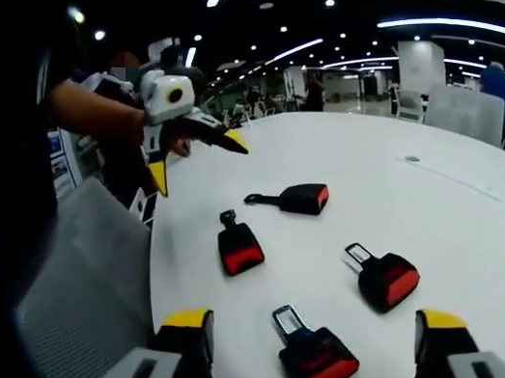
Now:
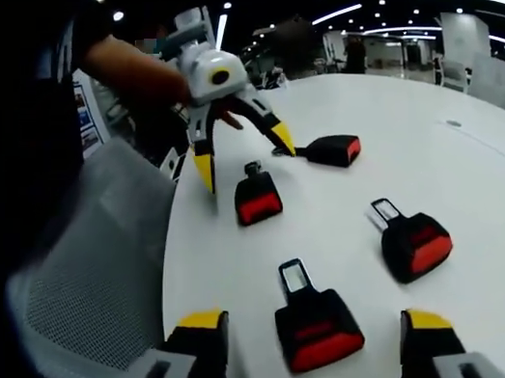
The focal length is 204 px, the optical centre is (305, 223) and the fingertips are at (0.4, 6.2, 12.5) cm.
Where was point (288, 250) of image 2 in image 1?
[275, 297]
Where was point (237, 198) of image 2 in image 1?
[220, 250]
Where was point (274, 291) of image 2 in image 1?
[272, 335]
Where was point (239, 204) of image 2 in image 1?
[224, 256]
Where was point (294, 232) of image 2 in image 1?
[278, 280]
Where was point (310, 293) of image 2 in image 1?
[305, 333]
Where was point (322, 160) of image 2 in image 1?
[293, 209]
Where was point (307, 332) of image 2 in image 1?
[310, 363]
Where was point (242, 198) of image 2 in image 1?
[226, 250]
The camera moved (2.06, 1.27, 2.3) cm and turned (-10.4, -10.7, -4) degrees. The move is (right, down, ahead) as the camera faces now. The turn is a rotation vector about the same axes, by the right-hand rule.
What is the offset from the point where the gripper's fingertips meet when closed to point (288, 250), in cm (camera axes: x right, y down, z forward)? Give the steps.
In image 1: (275, 297)
Lens distortion: small
Without the rotation = (275, 297) rotated by (10.4, 10.7, 4) degrees = (310, 256)
Disparity in x = 310 − 288 = 22 px
Pixels from centre = 310 − 305 = 5 px
Depth = (focal length × move right − pixels from centre × move ahead) / disparity = (204 × 2.06 − 5 × 2.3) / 22 = (420.24 − 11.5) / 22 = 408.74 / 22 = 18.6 cm
Right of the camera = (x − centre x) × depth / focal length = (288 − 305) × 18.6 / 204 = -1.6 cm
Down from the camera = (y − centre y) × depth / focal length = (250 − 223) × 18.6 / 204 = 2.5 cm
Offset = (right, down, depth) − fingertips = (-1.6, 2.5, 18.6) − (0.4, 6.2, 12.5) = (-2.0, -3.7, 6.1) cm
Is that point where the fingertips would close? no
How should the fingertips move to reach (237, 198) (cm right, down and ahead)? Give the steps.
In image 1: (220, 250)
Lens distortion: small
Without the rotation = (220, 250) rotated by (10.4, 10.7, 4) degrees = (262, 208)
Disparity in x = 262 − 237 = 25 px
Pixels from centre = 262 − 305 = -43 px
Depth = (focal length × move right − pixels from centre × move ahead) / disparity = (204 × 2.06 − (-43) × 2.3) / 25 = (420.24 − (-98.9)) / 25 = 519.14 / 25 = 20.8 cm
Right of the camera ≈ -7.3 cm
Down from the camera ≈ -2.7 cm
Offset = (right, down, depth) − fingertips = (-7.3, -2.7, 20.8) − (0.4, 6.2, 12.5) = (-7.7, -8.9, 8.3) cm
Is that point where the fingertips would close? no
